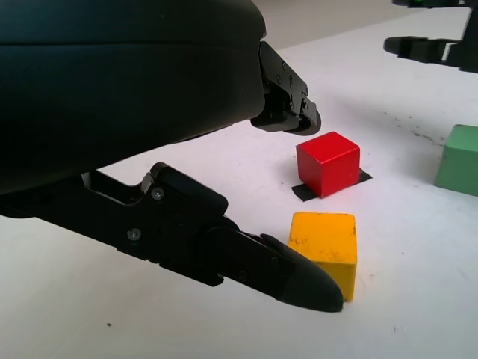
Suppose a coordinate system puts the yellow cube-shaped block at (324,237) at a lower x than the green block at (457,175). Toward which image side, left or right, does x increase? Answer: right
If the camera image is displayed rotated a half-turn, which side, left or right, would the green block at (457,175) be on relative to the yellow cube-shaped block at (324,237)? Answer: left
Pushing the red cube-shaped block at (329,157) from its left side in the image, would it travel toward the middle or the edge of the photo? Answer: the edge
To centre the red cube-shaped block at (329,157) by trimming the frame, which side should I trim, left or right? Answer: left
